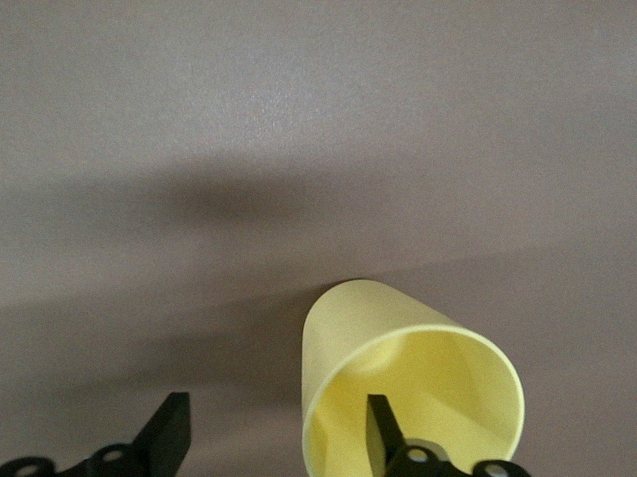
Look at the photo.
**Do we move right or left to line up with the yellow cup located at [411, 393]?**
right

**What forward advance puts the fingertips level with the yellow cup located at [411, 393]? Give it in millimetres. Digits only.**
29

